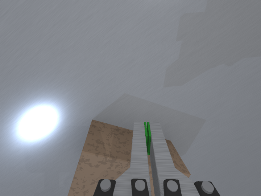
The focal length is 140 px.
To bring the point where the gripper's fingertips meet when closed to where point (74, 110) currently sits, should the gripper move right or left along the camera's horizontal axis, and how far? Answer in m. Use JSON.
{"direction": "left", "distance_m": 0.074}

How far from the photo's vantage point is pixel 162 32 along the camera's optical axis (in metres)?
0.133

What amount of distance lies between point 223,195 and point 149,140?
0.244 m

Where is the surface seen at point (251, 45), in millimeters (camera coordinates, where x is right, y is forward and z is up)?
(130, 147, 56)

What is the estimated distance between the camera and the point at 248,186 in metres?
0.230

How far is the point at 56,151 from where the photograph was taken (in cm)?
16.7

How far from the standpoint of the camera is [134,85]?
5.84 inches

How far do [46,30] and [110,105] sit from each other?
92mm

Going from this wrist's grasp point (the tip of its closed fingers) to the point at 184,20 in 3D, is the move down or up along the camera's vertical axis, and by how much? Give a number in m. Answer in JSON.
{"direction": "up", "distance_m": 0.101}

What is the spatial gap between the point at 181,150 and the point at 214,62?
118mm

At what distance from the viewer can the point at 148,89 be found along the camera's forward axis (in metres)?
0.152

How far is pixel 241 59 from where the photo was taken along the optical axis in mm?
151

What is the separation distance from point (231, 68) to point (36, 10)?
201 mm

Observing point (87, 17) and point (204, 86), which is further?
point (204, 86)

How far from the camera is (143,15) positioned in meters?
0.126

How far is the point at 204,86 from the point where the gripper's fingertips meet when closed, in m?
0.097

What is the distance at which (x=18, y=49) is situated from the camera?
0.125 meters

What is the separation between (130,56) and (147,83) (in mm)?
34

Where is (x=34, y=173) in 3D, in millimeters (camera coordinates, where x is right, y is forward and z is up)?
(-123, 175, -96)

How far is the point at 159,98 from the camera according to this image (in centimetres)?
15.7

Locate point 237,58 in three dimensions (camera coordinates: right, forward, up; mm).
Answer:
(117, 150, 43)

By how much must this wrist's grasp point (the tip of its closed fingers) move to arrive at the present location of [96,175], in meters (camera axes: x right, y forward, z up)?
(-0.042, 0.010, -0.040)

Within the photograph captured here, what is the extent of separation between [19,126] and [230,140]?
0.877 ft
